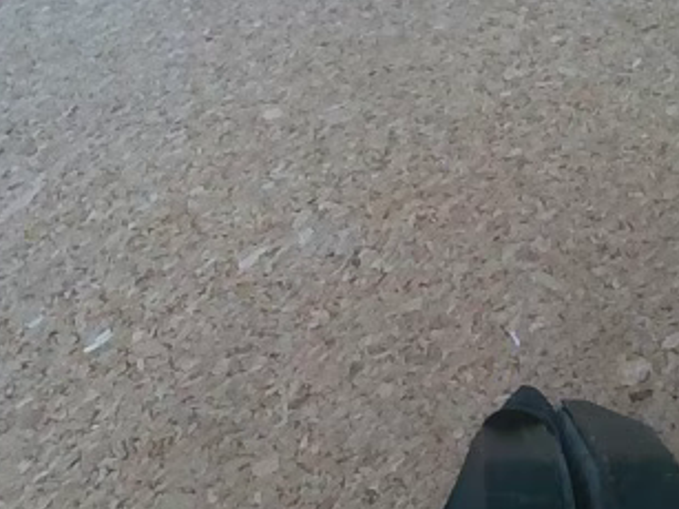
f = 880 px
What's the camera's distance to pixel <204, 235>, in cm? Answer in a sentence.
The camera sees pixel <204, 235> at a depth of 14.4 centimetres.

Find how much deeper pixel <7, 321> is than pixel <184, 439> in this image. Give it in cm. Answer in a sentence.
The front-to-back separation from pixel <184, 439> back to pixel <7, 321> is 2.5 centimetres.

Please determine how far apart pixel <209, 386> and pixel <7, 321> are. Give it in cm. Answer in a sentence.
As the crow flies, pixel <209, 386> to pixel <7, 321> is 3.8 centimetres.

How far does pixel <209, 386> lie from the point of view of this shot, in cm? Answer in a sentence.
Pixel <209, 386> has a depth from the camera of 12.2 centimetres.

